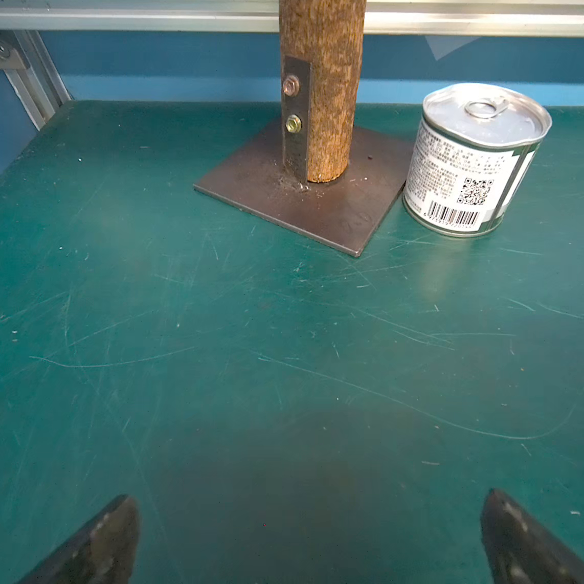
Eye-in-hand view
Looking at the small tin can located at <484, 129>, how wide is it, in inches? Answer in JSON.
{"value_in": 2.6}
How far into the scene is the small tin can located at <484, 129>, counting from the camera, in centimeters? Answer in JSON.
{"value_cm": 19.4}
